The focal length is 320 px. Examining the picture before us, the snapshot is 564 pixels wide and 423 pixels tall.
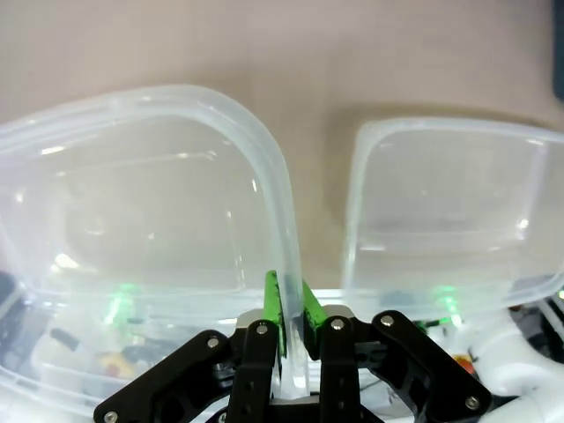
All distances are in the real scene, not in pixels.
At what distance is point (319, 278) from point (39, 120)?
1.380 ft

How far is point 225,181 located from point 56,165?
0.218m

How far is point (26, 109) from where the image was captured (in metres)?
0.301

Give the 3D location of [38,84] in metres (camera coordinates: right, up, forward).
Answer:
(-0.303, 0.166, 0.288)

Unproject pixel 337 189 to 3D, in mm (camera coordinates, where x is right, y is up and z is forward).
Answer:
(62, 32, 354)

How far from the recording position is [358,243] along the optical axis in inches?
15.26

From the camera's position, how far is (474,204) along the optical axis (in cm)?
36.0

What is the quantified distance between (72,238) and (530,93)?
62.9 centimetres

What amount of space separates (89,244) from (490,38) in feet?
1.842

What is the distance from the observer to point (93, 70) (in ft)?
0.941

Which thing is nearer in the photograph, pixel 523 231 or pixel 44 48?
pixel 44 48

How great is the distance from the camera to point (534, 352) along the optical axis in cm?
39.3

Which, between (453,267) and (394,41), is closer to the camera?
(394,41)

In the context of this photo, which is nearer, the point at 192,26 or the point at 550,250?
the point at 192,26

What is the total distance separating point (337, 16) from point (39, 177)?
0.402m

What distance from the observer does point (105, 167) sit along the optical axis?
32.3 cm

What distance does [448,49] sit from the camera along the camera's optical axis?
0.907 ft

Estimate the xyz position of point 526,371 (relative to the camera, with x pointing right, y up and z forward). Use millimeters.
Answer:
(407, -256, 373)

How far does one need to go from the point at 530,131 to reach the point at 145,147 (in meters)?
0.467

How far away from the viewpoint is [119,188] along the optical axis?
336 millimetres

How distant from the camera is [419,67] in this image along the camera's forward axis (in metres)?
0.288
